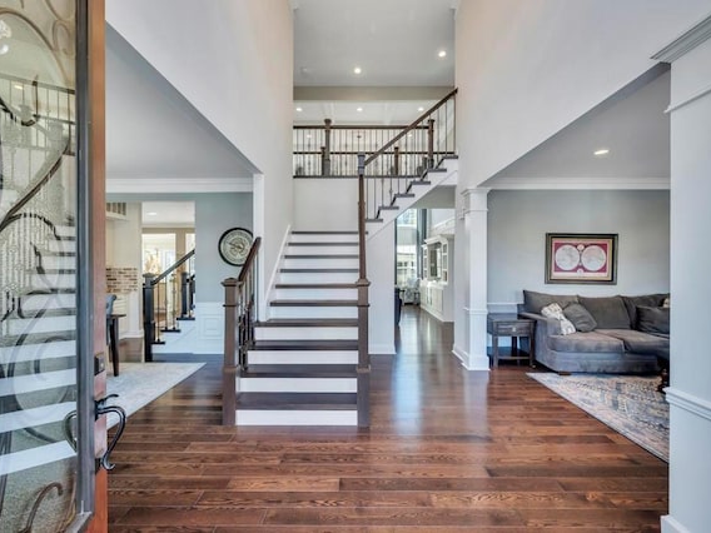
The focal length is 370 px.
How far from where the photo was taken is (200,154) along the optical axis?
4.17 m

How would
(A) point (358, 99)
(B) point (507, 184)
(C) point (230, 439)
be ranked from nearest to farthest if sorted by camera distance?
1. (C) point (230, 439)
2. (B) point (507, 184)
3. (A) point (358, 99)

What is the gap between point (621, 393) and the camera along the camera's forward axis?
12.6ft

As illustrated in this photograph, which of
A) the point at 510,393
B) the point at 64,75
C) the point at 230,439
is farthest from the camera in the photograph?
the point at 510,393

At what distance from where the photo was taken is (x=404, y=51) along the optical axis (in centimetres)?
677

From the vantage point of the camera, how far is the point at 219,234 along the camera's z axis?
18.6 feet

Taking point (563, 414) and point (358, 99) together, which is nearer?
point (563, 414)

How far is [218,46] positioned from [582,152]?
3620 millimetres

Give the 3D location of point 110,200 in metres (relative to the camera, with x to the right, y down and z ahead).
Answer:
(-3.89, -1.04, 5.83)

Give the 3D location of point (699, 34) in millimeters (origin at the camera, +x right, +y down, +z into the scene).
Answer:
(1396, -943, 1483)

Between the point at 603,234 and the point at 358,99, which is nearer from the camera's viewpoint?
the point at 603,234

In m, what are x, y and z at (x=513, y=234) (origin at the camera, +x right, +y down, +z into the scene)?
(2.46, -0.50, 5.68)

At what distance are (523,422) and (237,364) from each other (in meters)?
2.54

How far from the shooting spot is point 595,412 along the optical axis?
3331mm

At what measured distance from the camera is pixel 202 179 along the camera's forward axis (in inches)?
215

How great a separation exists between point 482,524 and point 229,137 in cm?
315

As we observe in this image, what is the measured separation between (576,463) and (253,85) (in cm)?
417

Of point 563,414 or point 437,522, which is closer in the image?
point 437,522

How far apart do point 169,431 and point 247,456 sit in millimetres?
851

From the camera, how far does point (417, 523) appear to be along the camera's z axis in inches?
76.4

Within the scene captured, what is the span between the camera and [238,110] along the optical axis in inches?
125

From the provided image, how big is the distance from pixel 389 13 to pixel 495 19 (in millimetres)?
2386

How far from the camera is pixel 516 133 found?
3391 millimetres
